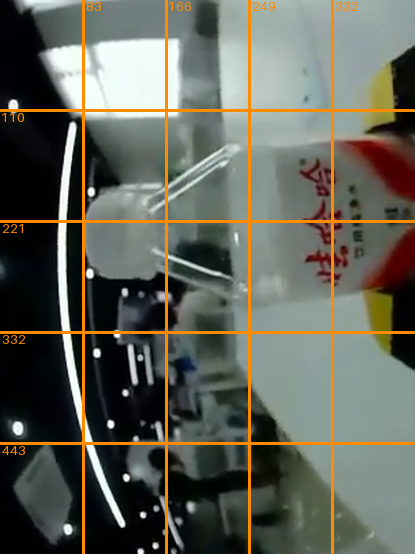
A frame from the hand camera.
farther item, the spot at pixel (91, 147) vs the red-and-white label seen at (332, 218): the spot at pixel (91, 147)
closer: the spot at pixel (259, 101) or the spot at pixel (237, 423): the spot at pixel (259, 101)
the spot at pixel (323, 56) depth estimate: 0.2 metres
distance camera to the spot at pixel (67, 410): 3.5 metres
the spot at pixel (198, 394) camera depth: 3.2 metres
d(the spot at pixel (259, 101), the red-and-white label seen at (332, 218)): 0.5 metres
